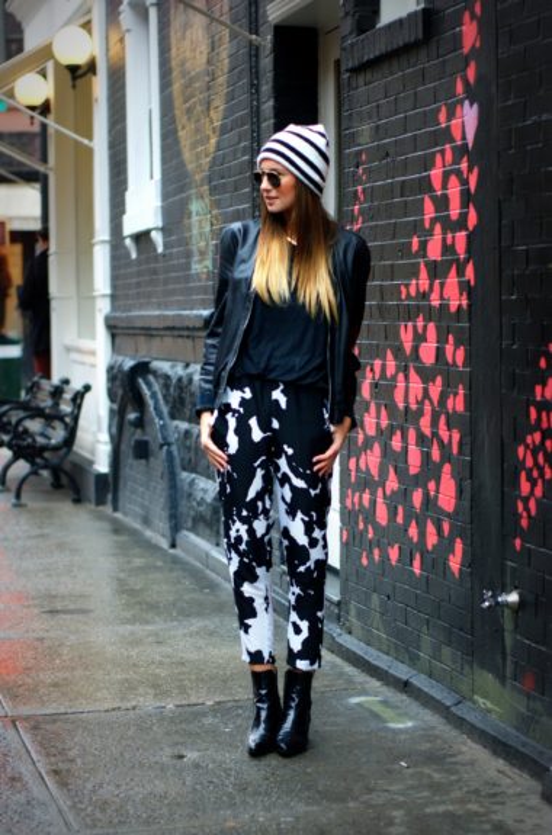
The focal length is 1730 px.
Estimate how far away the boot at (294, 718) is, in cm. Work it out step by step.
Edges: (301, 671), (289, 757)
Actual size ≈ 24.6 cm
Size in pixels = √((301 − 289)² + (757 − 671)²) = 87 px
Distance = focal length × actual size / size in pixels = 1730 × 24.6 / 87 = 489.2 cm
